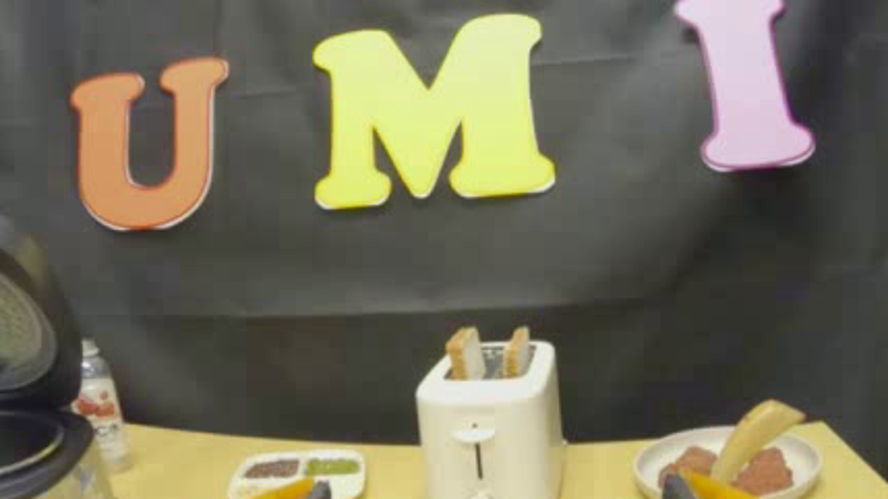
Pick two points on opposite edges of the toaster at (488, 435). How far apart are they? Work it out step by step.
Physical size ≈ 13.2 cm
Endpoints: (420, 442), (560, 428)
Size in pixels = √((560 − 420)² + (442 − 428)²) = 141 px
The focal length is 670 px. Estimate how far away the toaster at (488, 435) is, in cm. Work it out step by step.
Distance = focal length × physical size / size in pixels = 670 × 13.2 / 141 = 62.7 cm
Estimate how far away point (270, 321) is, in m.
0.959
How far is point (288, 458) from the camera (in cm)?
76.3
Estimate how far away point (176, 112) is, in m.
0.972
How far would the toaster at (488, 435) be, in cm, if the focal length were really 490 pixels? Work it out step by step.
Distance = focal length × physical size / size in pixels = 490 × 13.2 / 141 = 45.9 cm
